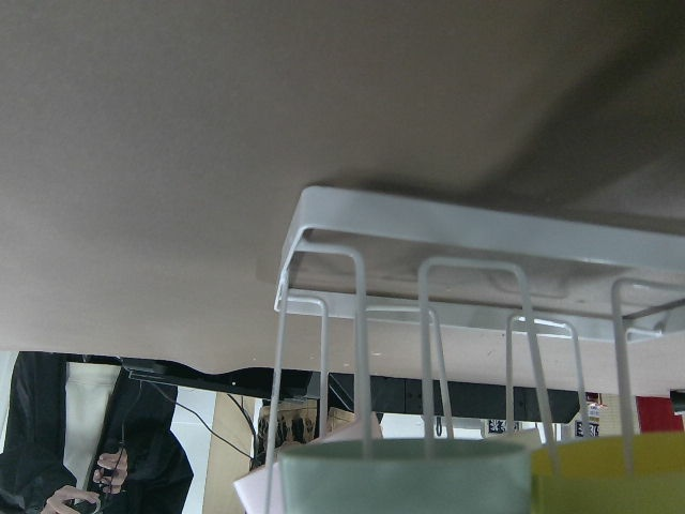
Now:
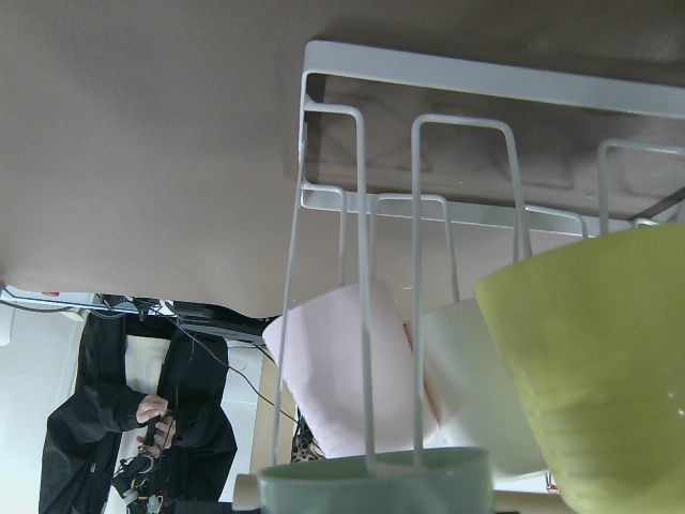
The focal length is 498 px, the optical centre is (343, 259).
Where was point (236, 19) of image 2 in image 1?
[215, 164]
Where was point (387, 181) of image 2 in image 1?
[372, 287]
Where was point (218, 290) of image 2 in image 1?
[173, 352]
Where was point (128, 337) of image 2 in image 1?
[71, 365]
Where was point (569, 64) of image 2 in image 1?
[589, 216]
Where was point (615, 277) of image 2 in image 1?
out of view
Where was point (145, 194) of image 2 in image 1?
[93, 286]
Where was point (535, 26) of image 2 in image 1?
[561, 187]
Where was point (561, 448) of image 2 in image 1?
out of view
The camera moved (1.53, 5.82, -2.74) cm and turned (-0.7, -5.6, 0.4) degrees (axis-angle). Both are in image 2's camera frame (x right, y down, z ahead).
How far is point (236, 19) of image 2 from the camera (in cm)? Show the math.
Match in image 1: (215, 164)
Lens distortion: small
With the camera's turn undone = (215, 164) rotated by (0.7, 5.6, -0.4) degrees = (265, 160)
Parallax in y = 160 − 19 = 141 px
Pixels from centre = 160 − 259 = -99 px
Depth = (focal length × move down − pixels from centre × move ahead) ÷ parallax = (498 × 5.82 − (-99) × (-2.74)) ÷ 141 = (2898.36 − 271.26) ÷ 141 = 2627.1 ÷ 141 = 18.6 cm
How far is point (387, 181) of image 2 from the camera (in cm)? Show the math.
Match in image 1: (372, 287)
Lens distortion: small
With the camera's turn undone = (372, 287) rotated by (0.7, 5.6, -0.4) degrees = (421, 281)
Parallax in y = 281 − 181 = 100 px
Pixels from centre = 281 − 259 = 22 px
Depth = (focal length × move down − pixels from centre × move ahead) ÷ parallax = (498 × 5.82 − 22 × (-2.74)) ÷ 100 = (2898.36 − (-60.28)) ÷ 100 = 2958.64 ÷ 100 = 29.6 cm
